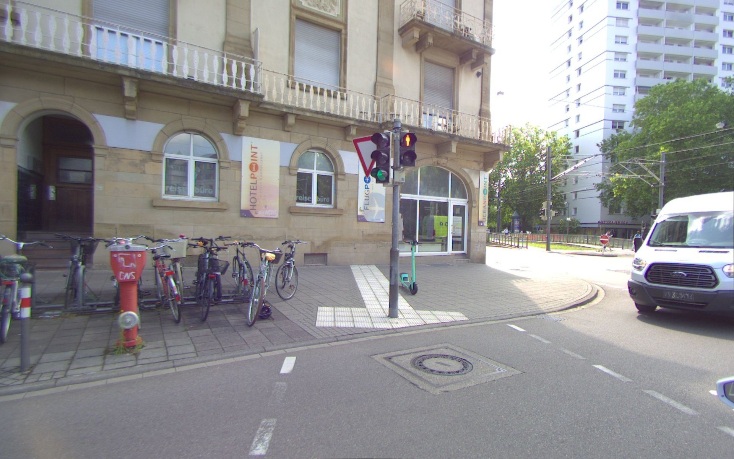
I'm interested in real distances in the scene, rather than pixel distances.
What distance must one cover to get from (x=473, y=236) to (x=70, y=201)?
45.8ft

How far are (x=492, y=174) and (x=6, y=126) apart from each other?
74354 millimetres

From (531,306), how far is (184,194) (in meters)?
9.04

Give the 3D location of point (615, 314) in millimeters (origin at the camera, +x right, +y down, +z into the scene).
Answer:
(4733, 1522, 7260)

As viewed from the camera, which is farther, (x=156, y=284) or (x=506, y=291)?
(x=506, y=291)

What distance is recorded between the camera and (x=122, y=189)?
9252mm

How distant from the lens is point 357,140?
682cm

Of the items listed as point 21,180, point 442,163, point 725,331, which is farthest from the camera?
point 442,163

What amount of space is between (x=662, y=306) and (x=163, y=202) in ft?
38.7

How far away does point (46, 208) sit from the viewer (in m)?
10.7

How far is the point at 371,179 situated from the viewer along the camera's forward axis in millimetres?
6729

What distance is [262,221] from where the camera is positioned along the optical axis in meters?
11.1

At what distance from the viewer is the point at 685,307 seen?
25.4 ft

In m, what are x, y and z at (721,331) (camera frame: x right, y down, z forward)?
(5.68, 1.54, 6.09)

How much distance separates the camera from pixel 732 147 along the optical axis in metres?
41.3

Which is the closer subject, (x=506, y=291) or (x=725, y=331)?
(x=725, y=331)

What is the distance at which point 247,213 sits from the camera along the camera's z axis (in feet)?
35.6

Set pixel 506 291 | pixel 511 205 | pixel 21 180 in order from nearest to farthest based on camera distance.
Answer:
pixel 506 291
pixel 21 180
pixel 511 205

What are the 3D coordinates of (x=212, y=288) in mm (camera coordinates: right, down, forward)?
(-2765, 960, 6616)

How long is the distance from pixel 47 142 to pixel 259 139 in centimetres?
587

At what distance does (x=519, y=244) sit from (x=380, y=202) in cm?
2279

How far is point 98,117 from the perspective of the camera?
9.00 m

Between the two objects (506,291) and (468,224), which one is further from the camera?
(468,224)
